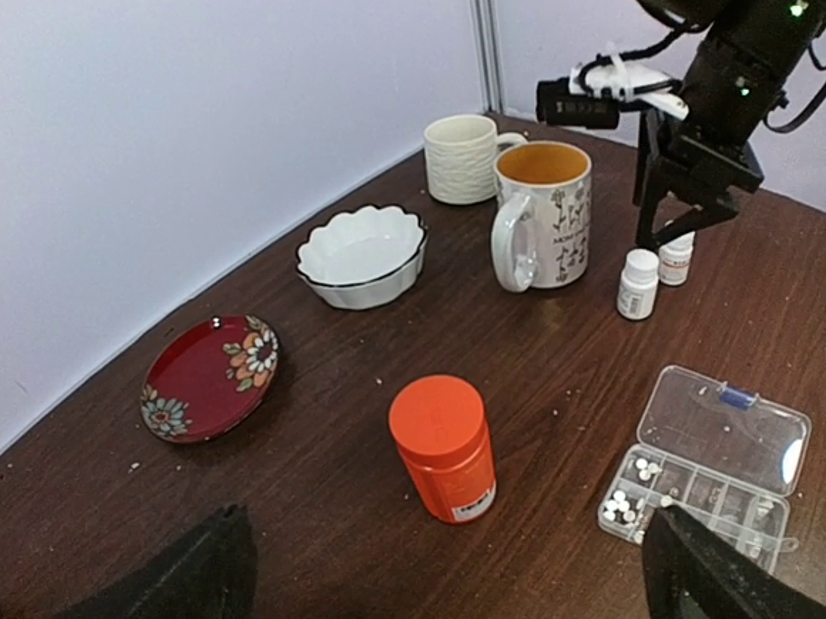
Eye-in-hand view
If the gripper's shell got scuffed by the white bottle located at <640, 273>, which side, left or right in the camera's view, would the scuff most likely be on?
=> right
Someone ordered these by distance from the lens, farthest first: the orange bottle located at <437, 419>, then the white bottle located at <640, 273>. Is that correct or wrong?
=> wrong
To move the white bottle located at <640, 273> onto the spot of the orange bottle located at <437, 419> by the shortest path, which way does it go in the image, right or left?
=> left
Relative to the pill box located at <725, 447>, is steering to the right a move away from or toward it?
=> toward
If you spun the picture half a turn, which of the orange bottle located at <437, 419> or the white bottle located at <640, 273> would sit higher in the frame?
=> the orange bottle
